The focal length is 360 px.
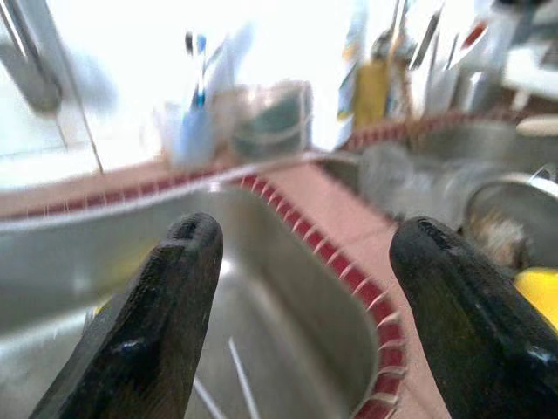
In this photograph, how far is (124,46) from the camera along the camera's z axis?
0.40m

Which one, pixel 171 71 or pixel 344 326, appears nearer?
pixel 344 326

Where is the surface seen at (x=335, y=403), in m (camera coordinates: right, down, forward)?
(0.052, 0.188, 0.334)

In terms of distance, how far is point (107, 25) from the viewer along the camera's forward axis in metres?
0.38

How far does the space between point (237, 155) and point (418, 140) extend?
12.45 inches

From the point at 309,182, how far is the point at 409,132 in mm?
247

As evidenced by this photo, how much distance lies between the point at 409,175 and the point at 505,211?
0.17m

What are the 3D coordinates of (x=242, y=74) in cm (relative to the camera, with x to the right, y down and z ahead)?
(-5.2, -18.0, 47.8)

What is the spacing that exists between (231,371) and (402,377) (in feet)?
0.75

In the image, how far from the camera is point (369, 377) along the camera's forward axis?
0.22 meters

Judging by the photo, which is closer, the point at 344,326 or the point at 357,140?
the point at 344,326

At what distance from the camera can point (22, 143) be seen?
0.40 m

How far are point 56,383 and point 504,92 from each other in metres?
0.76

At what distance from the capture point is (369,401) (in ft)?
0.65

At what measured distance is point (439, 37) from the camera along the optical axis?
1.739ft

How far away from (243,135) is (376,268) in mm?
216

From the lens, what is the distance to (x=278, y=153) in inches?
16.86

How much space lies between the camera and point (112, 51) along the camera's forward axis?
0.40m

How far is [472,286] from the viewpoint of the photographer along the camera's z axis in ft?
0.22

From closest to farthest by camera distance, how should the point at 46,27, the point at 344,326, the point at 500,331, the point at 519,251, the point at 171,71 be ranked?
the point at 500,331, the point at 344,326, the point at 46,27, the point at 171,71, the point at 519,251

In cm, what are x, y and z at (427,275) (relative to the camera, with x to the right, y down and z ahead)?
(3.4, 1.6, 8.2)

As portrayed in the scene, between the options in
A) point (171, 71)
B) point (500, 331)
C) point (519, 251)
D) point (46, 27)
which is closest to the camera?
point (500, 331)

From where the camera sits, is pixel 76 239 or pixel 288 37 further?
pixel 288 37
